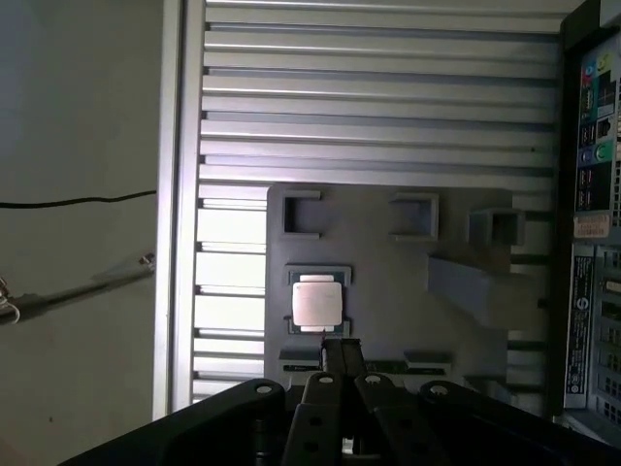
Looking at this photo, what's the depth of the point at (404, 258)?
Its depth is about 13.4 inches.
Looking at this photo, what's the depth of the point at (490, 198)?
Its depth is about 13.3 inches.
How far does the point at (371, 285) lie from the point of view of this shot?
The camera is 13.4 inches from the point at (371, 285).
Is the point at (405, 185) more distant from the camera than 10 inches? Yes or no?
yes
